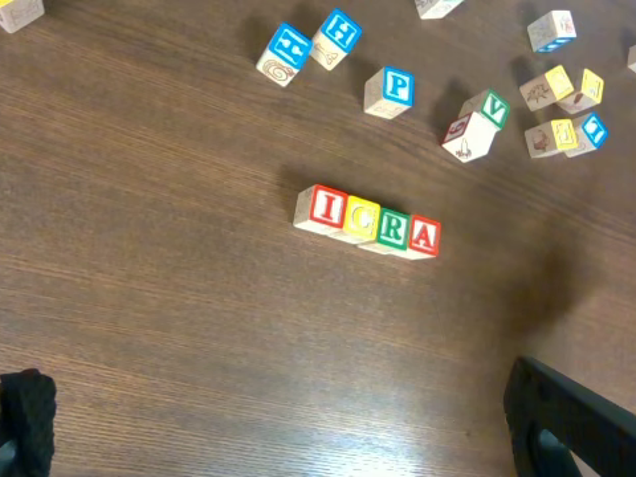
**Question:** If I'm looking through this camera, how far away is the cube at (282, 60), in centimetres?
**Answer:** The cube at (282, 60) sits about 33.4 centimetres away.

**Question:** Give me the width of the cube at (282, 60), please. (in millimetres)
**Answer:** That'd be about 30 millimetres.

